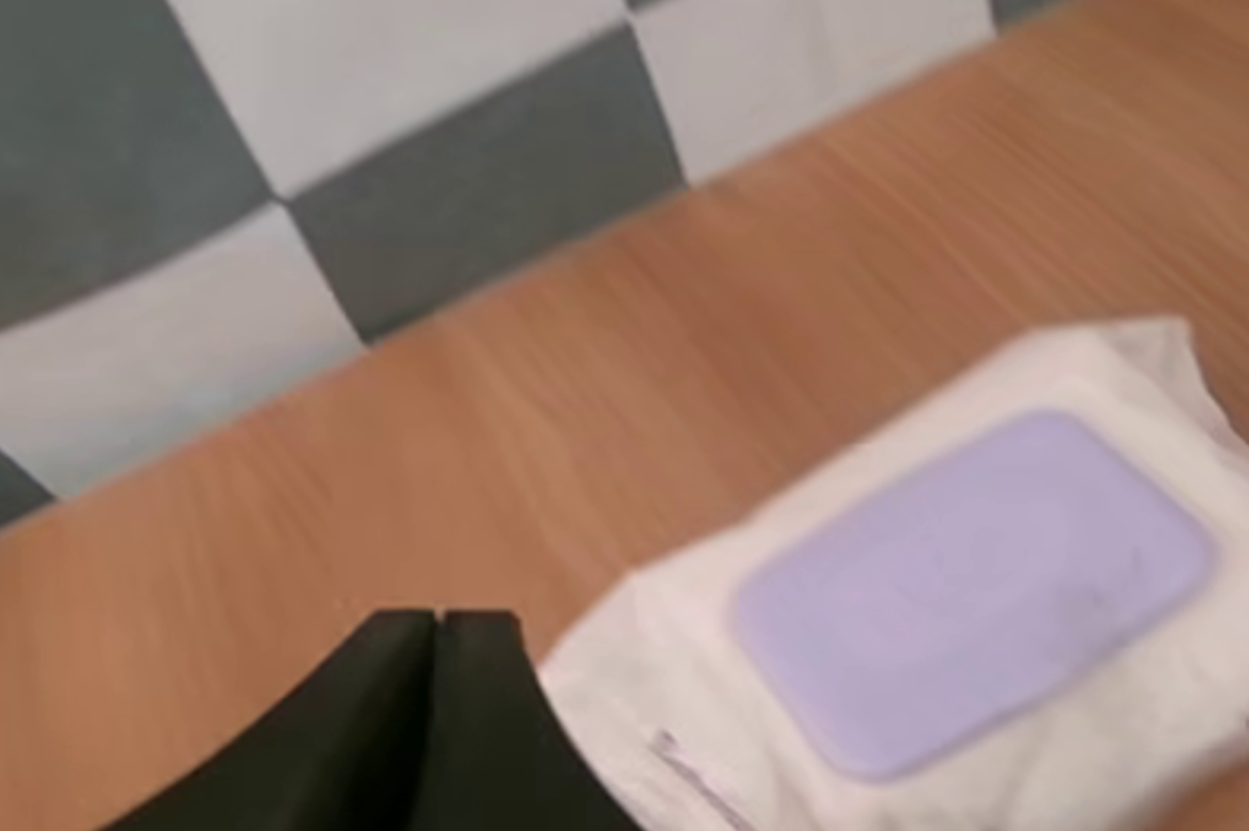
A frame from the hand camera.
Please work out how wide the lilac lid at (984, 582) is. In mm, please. Around 73 mm across.
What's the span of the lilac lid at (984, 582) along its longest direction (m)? 0.118 m or so.
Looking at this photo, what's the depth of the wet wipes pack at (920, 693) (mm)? 322 mm or so.
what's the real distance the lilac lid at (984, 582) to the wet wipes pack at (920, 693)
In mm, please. Around 36 mm.
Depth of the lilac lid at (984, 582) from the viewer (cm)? I'd estimate 33.4 cm.
